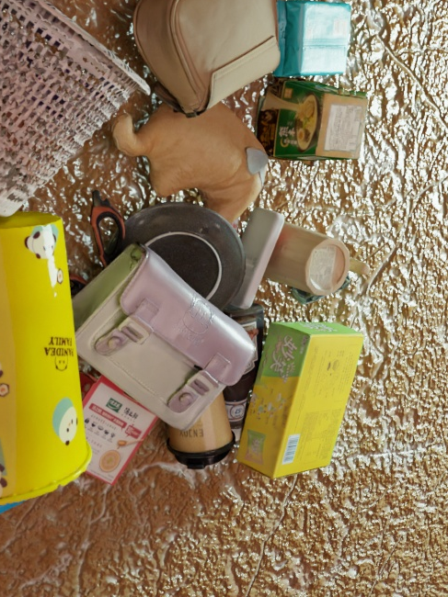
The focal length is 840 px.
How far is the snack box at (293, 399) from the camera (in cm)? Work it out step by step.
Opposite edges: (319, 322), (279, 477)
True span parallel to the image plane ~ 22.8 cm
Span in pixels = sqrt((319 - 279)**2 + (477 - 322)**2) = 160 px
Depth = focal length * true span / span in pixels = 840 * 22.8 / 160 = 119.7 cm
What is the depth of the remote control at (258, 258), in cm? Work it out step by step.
Opposite edges: (271, 210), (233, 305)
True span parallel to the image plane ~ 13.7 cm
Span in pixels = sqrt((271 - 233)**2 + (305 - 210)**2) = 102 px
Depth = focal length * true span / span in pixels = 840 * 13.7 / 102 = 112.8 cm
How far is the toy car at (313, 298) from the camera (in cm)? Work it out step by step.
Opposite edges: (292, 296), (353, 280)
True span parallel to the image plane ~ 9.1 cm
Span in pixels = sqrt((353 - 292)**2 + (296 - 280)**2) = 63 px
Depth = focal length * true span / span in pixels = 840 * 9.1 / 63 = 121.3 cm
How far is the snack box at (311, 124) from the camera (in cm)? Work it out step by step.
Opposite edges: (257, 119), (365, 119)
True span parallel to the image plane ~ 14.0 cm
Span in pixels = 365 - 257 = 108 px
Depth = focal length * true span / span in pixels = 840 * 14.0 / 108 = 108.9 cm
